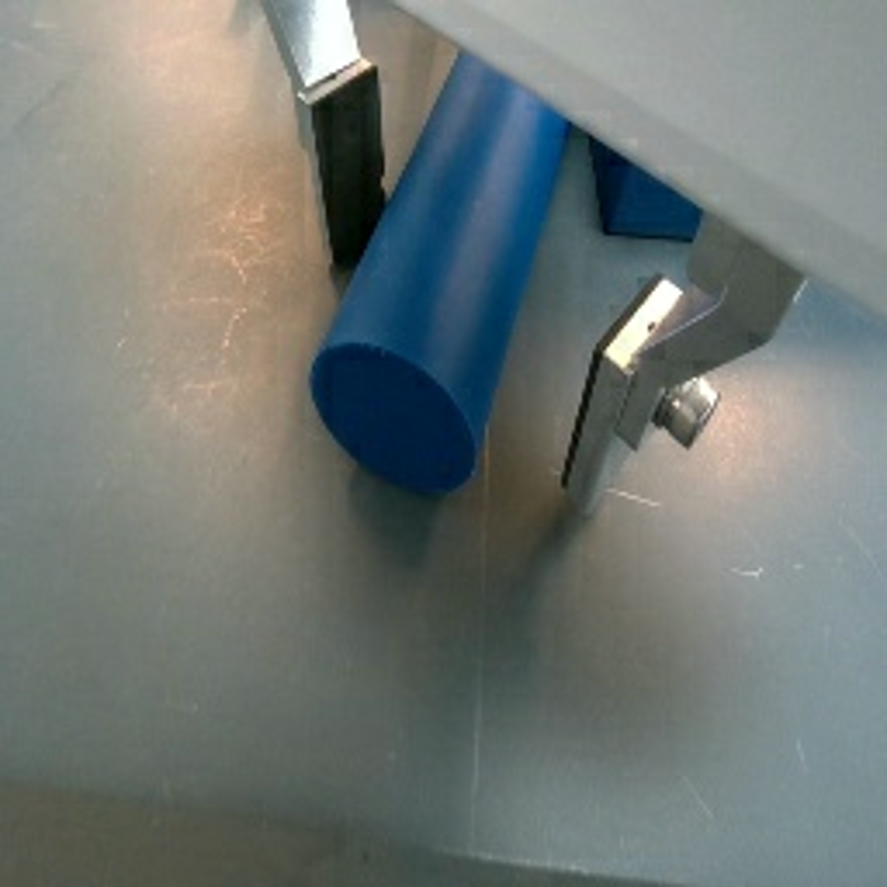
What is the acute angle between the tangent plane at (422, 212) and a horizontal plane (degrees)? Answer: 12
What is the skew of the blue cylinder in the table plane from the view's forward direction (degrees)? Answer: 15
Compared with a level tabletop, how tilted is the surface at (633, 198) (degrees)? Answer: 88
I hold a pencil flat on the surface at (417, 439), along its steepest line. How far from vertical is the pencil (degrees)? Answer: 3
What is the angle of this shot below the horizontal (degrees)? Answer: 57
